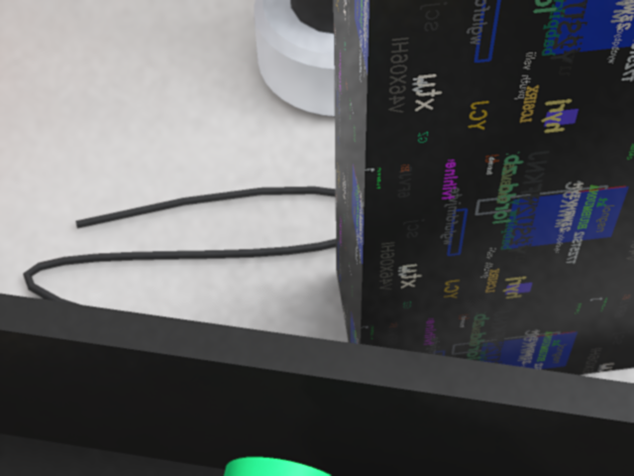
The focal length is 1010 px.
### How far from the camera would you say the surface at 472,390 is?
I'd estimate 10.5 inches.

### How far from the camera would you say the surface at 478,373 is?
I'd estimate 10.6 inches.

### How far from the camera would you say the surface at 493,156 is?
I'd estimate 9.9 inches.

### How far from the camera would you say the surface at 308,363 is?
I'd estimate 10.7 inches.

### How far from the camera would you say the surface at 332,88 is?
I'd estimate 16.2 inches.

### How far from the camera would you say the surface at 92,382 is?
I'd estimate 11.7 inches.

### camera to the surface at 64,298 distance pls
Roughly 14.9 inches.

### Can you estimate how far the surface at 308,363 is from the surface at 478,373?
Straight line: 1.8 inches.

